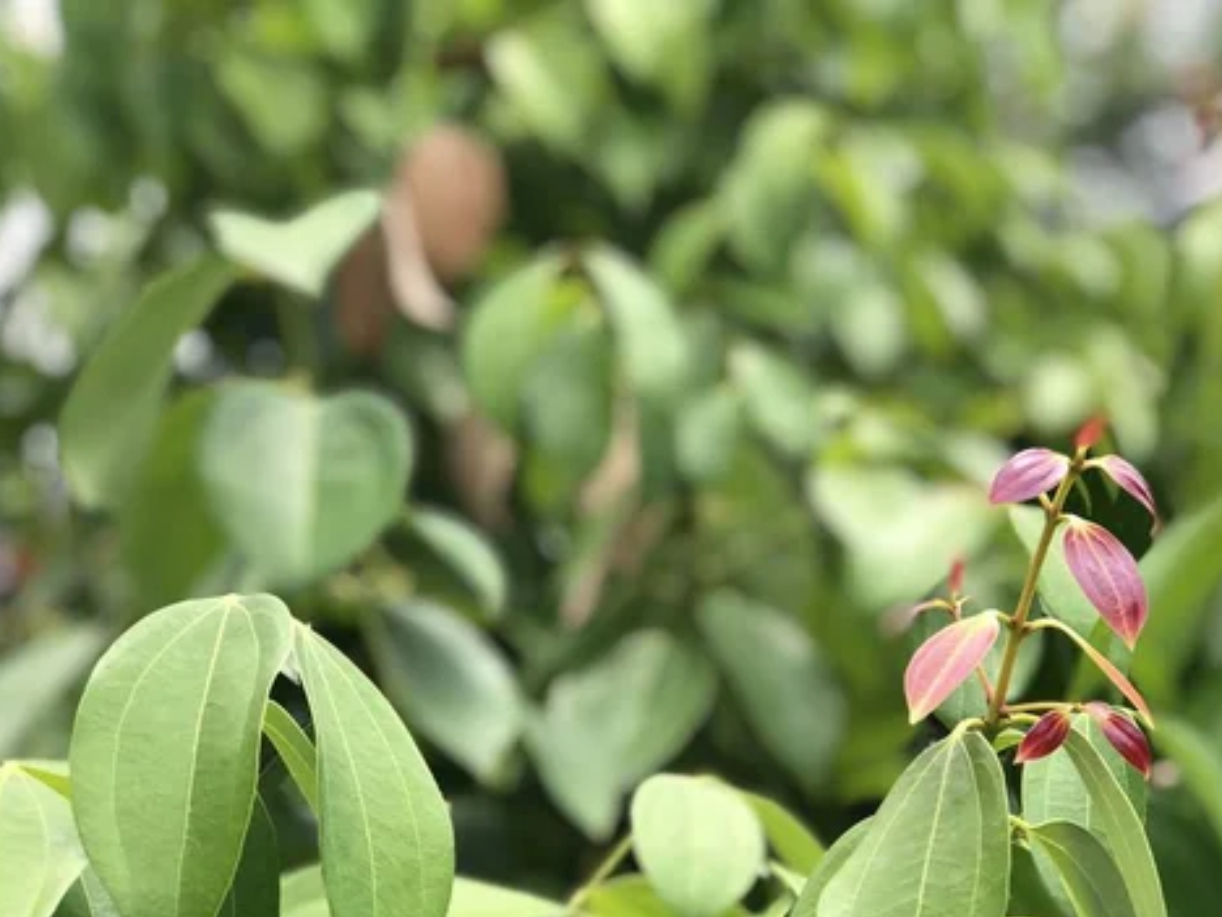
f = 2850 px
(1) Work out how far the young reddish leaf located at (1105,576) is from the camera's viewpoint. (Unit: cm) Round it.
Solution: 70 centimetres.
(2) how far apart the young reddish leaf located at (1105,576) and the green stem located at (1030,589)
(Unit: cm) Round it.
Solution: 2 centimetres.
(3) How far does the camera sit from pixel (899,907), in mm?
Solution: 678 millimetres.
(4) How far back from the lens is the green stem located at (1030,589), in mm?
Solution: 702 millimetres.
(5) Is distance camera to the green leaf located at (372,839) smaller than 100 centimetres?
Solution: Yes.
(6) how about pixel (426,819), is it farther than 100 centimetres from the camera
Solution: No.
